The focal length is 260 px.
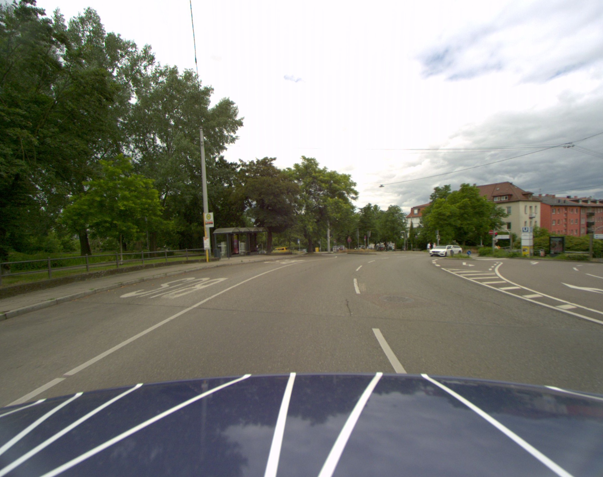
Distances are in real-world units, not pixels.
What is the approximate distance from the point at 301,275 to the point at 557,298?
9072mm

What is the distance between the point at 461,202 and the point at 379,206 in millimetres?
31303

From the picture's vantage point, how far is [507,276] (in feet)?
43.7

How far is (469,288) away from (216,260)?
1558 centimetres

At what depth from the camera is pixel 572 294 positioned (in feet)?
27.9

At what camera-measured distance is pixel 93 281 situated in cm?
999

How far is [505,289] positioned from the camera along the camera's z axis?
9256mm

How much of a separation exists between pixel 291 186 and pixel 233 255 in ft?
30.7

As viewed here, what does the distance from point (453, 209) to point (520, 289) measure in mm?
42773

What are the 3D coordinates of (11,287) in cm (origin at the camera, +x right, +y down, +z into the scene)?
(-890, 150, 752)

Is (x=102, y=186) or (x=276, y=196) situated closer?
(x=102, y=186)

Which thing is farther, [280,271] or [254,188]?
[254,188]

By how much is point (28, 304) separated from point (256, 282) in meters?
6.60

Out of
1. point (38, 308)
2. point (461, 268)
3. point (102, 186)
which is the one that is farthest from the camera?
point (461, 268)

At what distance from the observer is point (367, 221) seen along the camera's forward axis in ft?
158

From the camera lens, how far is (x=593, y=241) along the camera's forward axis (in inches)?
1251

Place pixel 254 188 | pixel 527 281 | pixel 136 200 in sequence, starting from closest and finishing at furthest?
pixel 527 281, pixel 136 200, pixel 254 188

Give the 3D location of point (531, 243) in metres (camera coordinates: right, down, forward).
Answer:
(26.44, 0.65, 30.40)

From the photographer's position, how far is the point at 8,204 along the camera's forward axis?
27.6ft

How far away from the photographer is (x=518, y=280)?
38.2ft

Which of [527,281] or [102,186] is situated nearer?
[527,281]

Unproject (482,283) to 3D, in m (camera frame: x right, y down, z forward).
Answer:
(7.43, 1.85, 10.77)

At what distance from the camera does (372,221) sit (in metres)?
48.3
